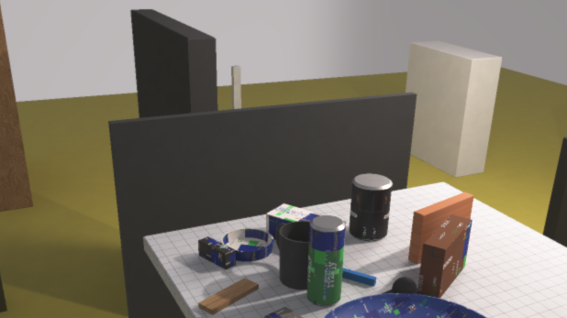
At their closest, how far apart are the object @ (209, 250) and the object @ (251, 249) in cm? 0.7 centimetres
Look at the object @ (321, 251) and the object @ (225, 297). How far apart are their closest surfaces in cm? 8.0 centimetres
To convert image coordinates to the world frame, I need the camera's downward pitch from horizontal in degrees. 19°
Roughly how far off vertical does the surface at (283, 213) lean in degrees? 89°
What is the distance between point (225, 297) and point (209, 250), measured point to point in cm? 13.3 centimetres
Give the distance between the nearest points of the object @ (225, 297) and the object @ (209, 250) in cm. 5.2 centimetres
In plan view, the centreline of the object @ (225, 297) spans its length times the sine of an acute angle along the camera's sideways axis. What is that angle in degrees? 40°
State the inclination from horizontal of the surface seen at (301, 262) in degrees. 89°
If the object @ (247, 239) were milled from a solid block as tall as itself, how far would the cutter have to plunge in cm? 1.8 centimetres
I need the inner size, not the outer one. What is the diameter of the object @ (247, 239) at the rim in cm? 8.7 centimetres
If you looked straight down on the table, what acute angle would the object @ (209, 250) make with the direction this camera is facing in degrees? 46°
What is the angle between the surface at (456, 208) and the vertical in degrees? 1°
